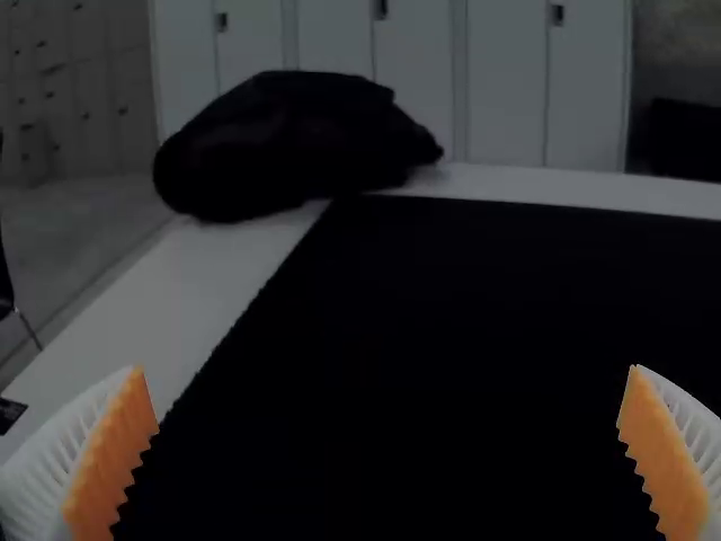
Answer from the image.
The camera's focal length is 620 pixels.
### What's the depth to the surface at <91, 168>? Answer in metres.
around 3.89m

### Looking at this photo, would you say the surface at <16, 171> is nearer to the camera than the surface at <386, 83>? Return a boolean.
false

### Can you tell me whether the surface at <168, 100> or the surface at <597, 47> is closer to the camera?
the surface at <597, 47>

